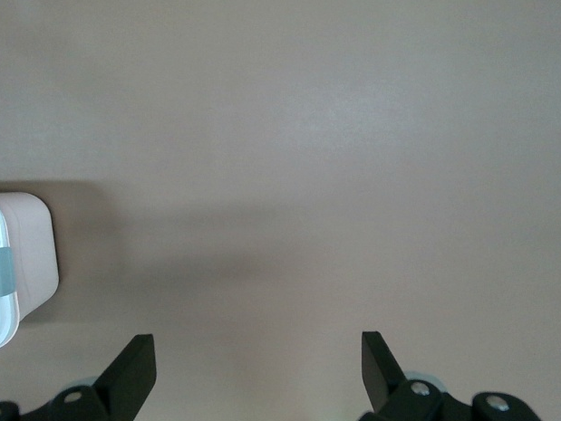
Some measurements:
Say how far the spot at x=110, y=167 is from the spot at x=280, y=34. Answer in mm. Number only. 356
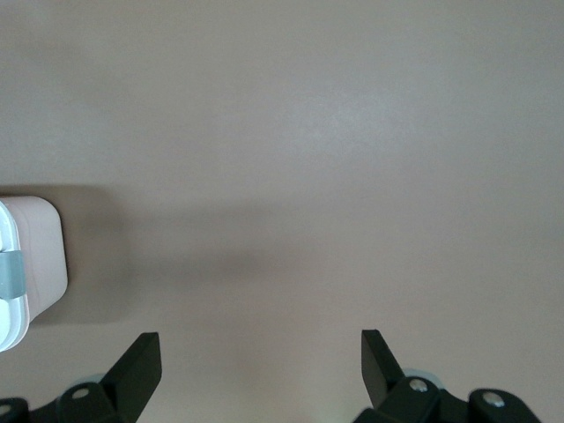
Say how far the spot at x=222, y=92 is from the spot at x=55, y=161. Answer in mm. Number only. 317
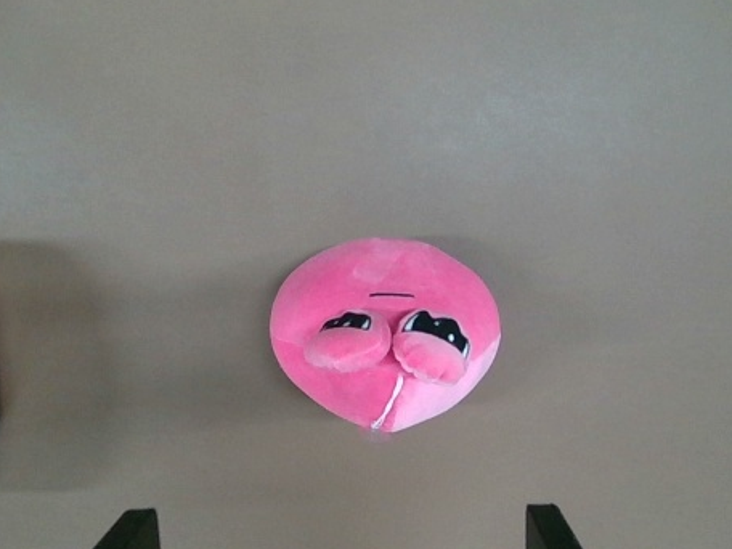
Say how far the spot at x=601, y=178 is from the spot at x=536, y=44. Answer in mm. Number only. 134
